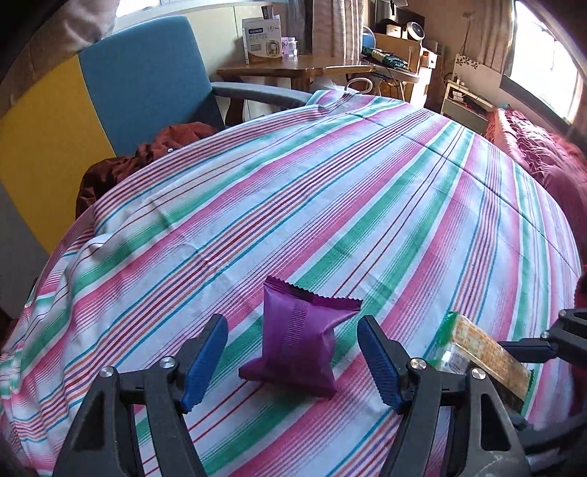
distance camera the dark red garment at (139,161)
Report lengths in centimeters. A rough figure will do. Approx. 31 centimeters.
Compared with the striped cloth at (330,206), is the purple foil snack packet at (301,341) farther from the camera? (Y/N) N.
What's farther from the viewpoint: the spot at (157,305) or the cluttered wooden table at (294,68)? The cluttered wooden table at (294,68).
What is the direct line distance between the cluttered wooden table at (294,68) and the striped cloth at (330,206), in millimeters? Approx. 652 millimeters.
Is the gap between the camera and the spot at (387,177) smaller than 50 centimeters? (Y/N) Y.
